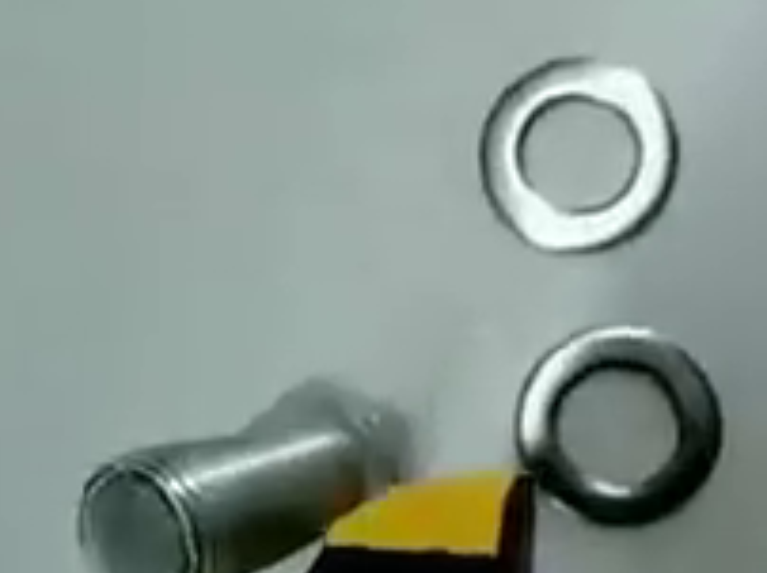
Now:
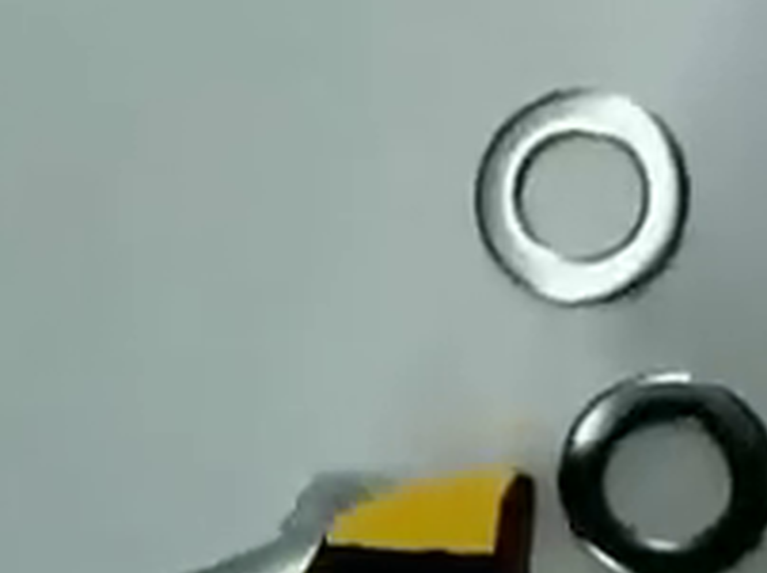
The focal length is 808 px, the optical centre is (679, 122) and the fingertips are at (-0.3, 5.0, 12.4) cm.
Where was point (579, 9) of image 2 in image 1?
out of view
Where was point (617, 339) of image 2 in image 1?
[591, 288]
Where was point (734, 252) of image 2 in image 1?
[717, 226]
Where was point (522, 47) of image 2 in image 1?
[541, 15]
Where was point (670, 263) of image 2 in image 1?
[652, 225]
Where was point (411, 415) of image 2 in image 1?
[395, 345]
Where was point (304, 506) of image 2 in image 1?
[283, 405]
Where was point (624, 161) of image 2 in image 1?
[621, 128]
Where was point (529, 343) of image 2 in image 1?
[511, 284]
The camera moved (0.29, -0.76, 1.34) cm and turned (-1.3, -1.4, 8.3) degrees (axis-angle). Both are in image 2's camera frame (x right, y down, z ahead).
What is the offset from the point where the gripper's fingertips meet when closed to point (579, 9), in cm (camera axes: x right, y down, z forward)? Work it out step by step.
In image 1: out of view, so can't triangulate
Estimated depth ≈ 15.1 cm
Right of the camera = (x − centre x) × depth ÷ focal length = (579 − 679) × 15.1 ÷ 808 = -1.9 cm
Down from the camera = (y − centre y) × depth ÷ focal length = (9 − 122) × 15.1 ÷ 808 = -2.1 cm
Offset = (right, down, depth) − fingertips = (-1.9, -2.1, 15.1) − (-0.3, 5.0, 12.4) = (-1.6, -7.1, 2.7) cm
Between the fingers? no
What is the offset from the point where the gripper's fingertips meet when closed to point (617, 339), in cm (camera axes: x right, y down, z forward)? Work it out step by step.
In image 1: (591, 288)
Lens distortion: small
Corrected for the turn = (591, 288) rotated by (1.3, 1.4, -8.3) degrees = (635, 278)
Shift in y = 278 − 339 = -61 px
Pixels from centre = 278 − 122 = 156 px
Depth = (focal length × move down − pixels from centre × move ahead) ÷ shift = (808 × (-0.76) − 156 × 1.34) ÷ (-61) = (-614.08 − 209.04) ÷ (-61) = -823.12 ÷ (-61) = 13.5 cm
Right of the camera = (x − centre x) × depth ÷ focal length = (617 − 679) × 13.5 ÷ 808 = -1.0 cm
Down from the camera = (y − centre y) × depth ÷ focal length = (339 − 122) × 13.5 ÷ 808 = 3.6 cm
Offset = (right, down, depth) − fingertips = (-1.0, 3.6, 13.5) − (-0.3, 5.0, 12.4) = (-0.7, -1.4, 1.1) cm
Between the fingers? maybe
